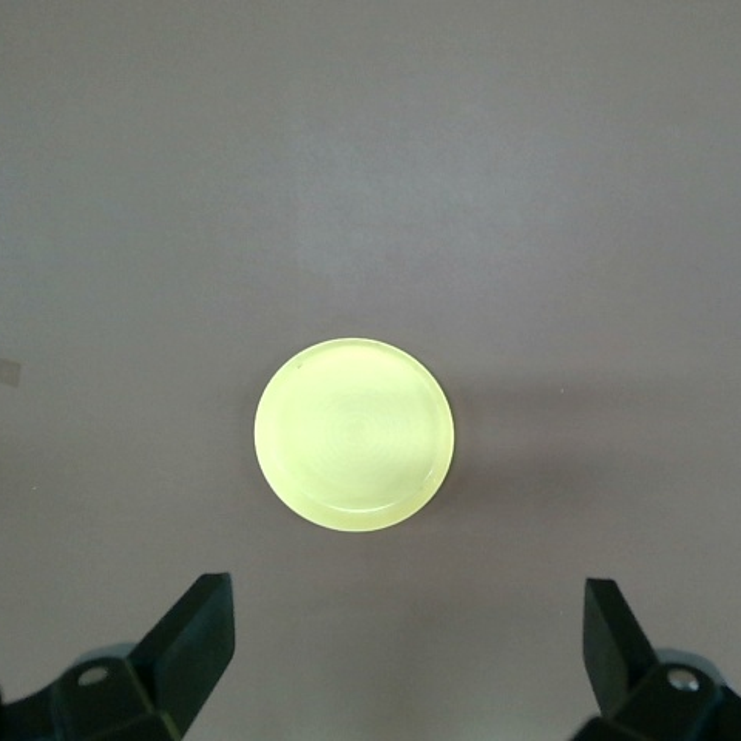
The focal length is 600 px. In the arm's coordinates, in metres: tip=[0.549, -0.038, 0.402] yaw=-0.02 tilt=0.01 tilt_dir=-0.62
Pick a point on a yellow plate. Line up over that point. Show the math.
Yellow plate: at (354, 431)
Spot straight below the gripper: (433, 384)
Gap right in the image ~ -0.076 m
Gap up in the image ~ -0.046 m
Image right, in the arm's axes = (cos(yaw), sin(yaw)) = (cos(-0.02), sin(-0.02)) = (1.000, -0.020)
Image up, in the arm's axes = (-sin(yaw), cos(yaw)) = (0.020, 1.000)
Move = gap right * image right + gap up * image up = -0.076 * (1.000, -0.020) + (-0.046) * (0.020, 1.000) = (-0.077, -0.044) m
New position = tip + move = (0.549, -0.038) + (-0.077, -0.044) = (0.472, -0.082) m
Length of the move = sqrt((-0.077)**2 + (-0.044)**2) = 0.089 m
Already lined up (within 0.02 m)? 0.089 >= 0.02, so no
